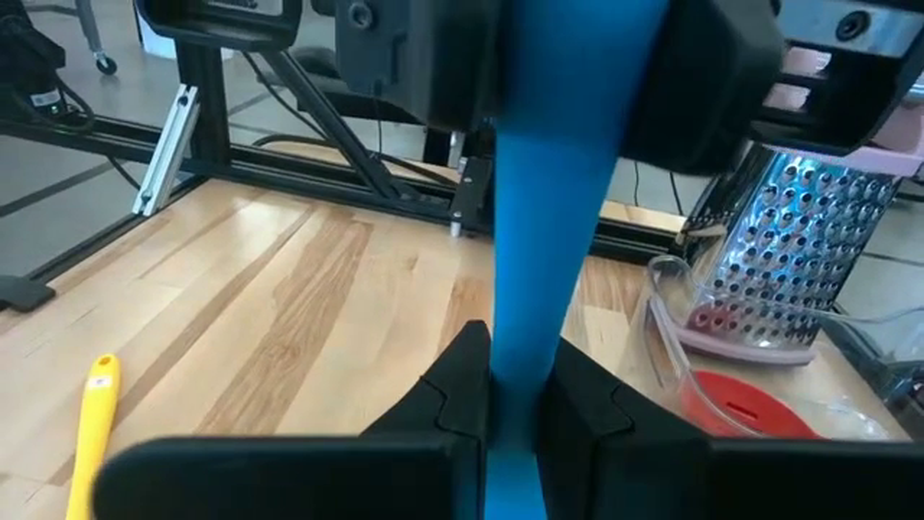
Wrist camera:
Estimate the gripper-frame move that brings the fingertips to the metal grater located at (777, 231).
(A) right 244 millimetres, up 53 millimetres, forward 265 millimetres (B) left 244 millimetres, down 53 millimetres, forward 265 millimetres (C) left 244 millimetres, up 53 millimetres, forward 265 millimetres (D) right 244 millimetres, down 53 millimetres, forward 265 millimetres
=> (D) right 244 millimetres, down 53 millimetres, forward 265 millimetres
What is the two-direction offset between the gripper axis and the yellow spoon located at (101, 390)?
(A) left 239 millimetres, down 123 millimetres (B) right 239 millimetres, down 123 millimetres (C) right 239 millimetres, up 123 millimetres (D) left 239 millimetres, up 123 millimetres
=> (A) left 239 millimetres, down 123 millimetres
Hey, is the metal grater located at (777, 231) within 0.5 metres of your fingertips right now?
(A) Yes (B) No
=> (A) Yes
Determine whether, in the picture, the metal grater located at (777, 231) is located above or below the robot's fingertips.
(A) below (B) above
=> (B) above
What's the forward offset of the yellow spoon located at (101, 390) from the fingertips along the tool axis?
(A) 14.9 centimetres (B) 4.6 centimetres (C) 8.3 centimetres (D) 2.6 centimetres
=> (A) 14.9 centimetres
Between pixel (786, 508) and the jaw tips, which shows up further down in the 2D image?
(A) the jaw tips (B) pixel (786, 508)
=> (B) pixel (786, 508)
